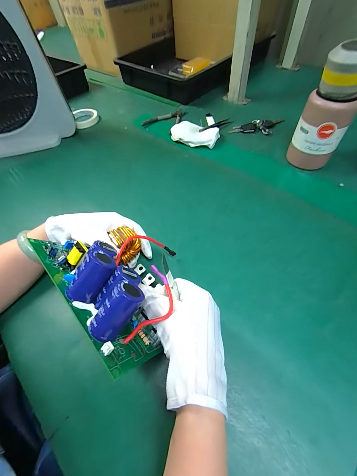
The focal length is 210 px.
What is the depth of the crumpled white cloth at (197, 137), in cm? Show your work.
Opposite edges: (170, 129), (217, 140)
Physical span ≈ 13.1 cm
Apparent span = √((217 - 170)² + (140 - 129)²) = 48 px
Depth = focal length · physical span / apparent span = 210 · 13.1 / 48 = 57.3 cm
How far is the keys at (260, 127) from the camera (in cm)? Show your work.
Opposite edges: (229, 132), (284, 120)
Physical span ≈ 15.5 cm
Apparent span = √((284 - 229)² + (132 - 120)²) = 56 px
Depth = focal length · physical span / apparent span = 210 · 15.5 / 56 = 58.1 cm
